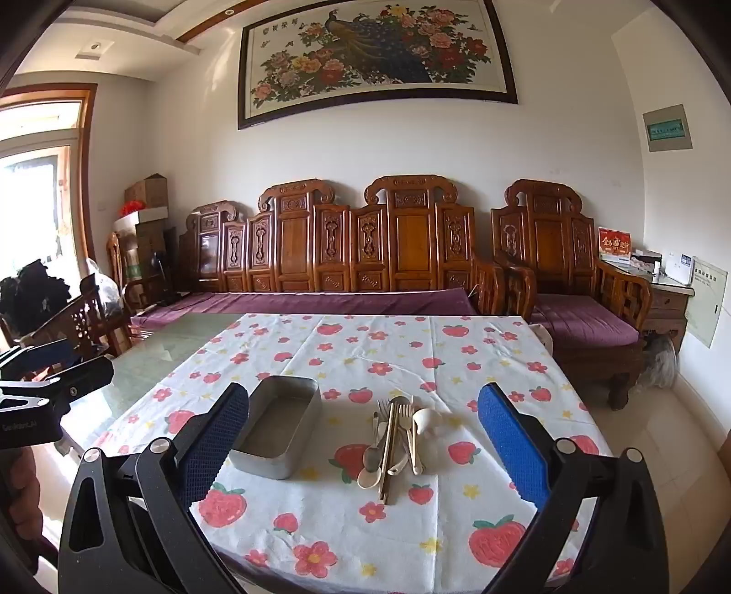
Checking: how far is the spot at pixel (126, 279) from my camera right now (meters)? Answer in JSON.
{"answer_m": 1.50}

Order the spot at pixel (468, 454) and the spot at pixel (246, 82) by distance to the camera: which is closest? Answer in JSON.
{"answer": "spot at pixel (468, 454)"}

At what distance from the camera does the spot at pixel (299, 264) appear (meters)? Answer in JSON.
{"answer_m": 1.65}

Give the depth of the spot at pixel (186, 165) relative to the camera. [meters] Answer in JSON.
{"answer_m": 1.68}

